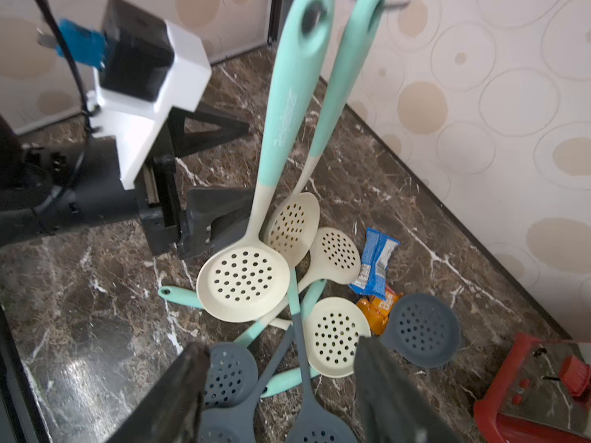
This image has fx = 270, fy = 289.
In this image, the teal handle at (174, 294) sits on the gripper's left.
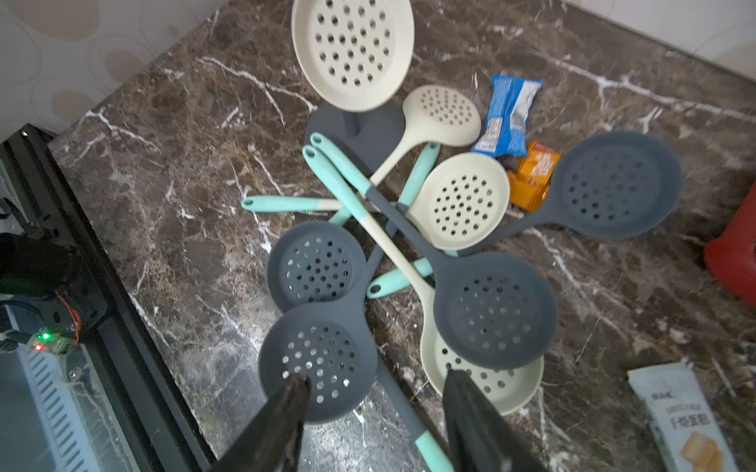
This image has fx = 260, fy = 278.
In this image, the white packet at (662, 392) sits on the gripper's right.
